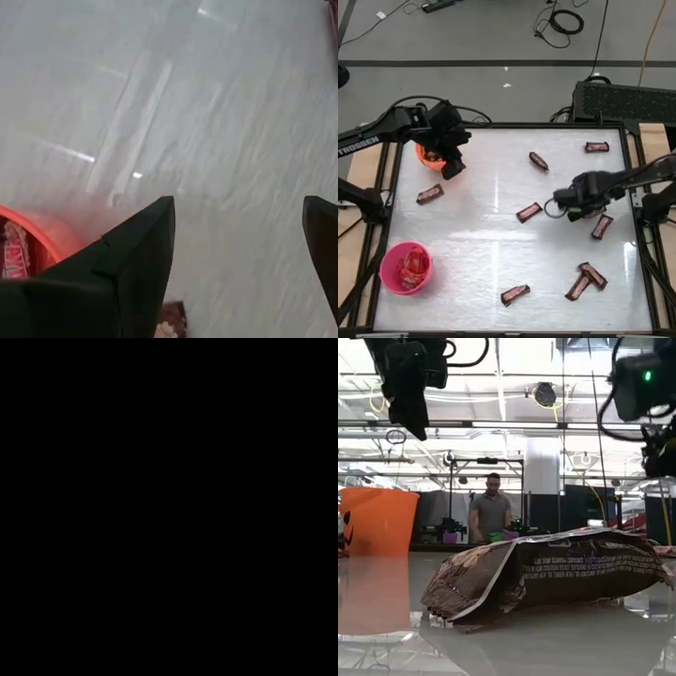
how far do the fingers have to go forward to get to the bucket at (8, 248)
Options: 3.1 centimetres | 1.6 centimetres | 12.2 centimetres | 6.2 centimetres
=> 12.2 centimetres
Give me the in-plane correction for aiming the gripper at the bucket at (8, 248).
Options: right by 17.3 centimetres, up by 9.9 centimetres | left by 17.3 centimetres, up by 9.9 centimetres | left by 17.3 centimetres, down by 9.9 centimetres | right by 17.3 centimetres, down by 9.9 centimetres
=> left by 17.3 centimetres, down by 9.9 centimetres
